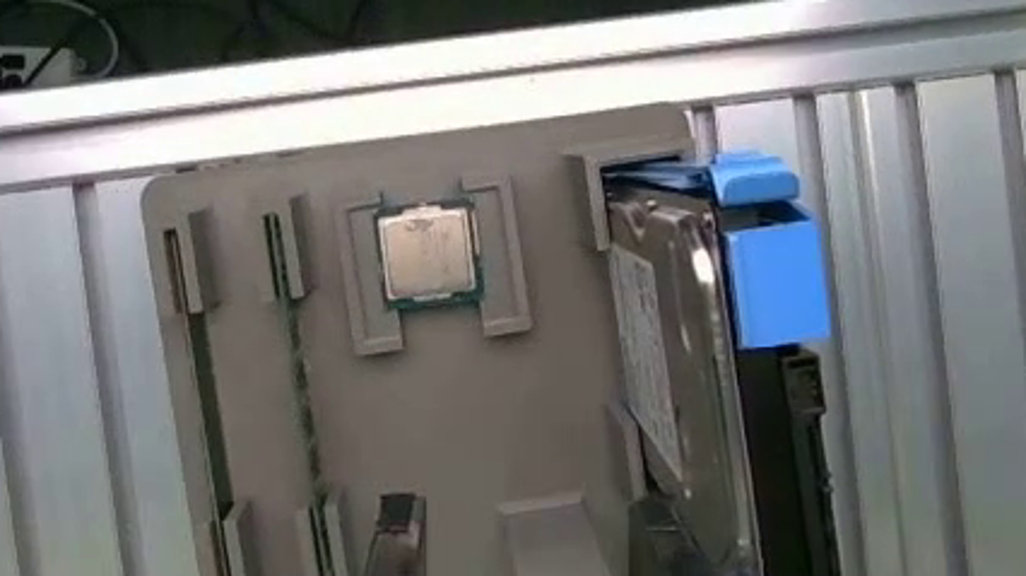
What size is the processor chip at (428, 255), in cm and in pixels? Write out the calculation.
Real size ≈ 3.6 cm
Opposite edges: (423, 207), (434, 305)
Size in pixels = √((434 - 423)² + (305 - 207)²) = 99 px
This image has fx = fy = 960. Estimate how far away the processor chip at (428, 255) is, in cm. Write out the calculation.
Distance = focal length · real size / size in pixels = 960 · 3.6 / 99 = 34.9 cm
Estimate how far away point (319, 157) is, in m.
0.359
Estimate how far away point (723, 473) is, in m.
0.219
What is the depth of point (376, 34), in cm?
116.9
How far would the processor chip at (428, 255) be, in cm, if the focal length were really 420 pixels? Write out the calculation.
Distance = focal length · real size / size in pixels = 420 · 3.6 / 99 = 15.3 cm
